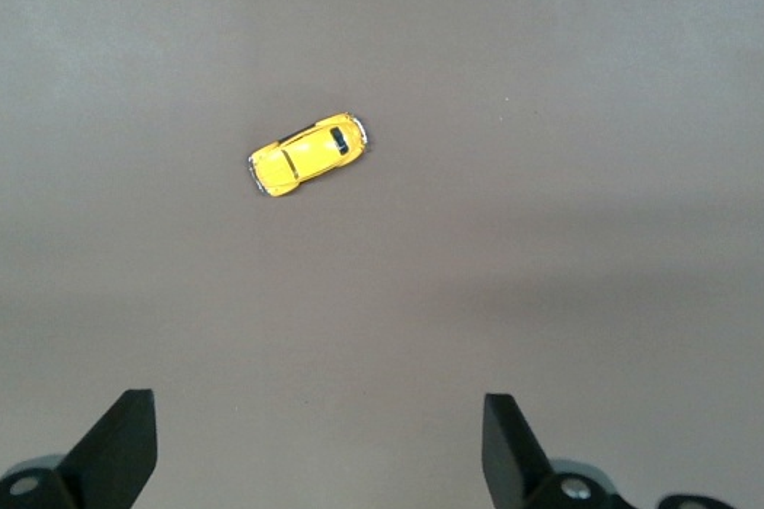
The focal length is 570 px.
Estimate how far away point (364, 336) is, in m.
0.58
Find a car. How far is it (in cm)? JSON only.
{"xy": [333, 141], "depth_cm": 51.2}
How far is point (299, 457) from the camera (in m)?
0.60
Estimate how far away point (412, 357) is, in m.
0.58
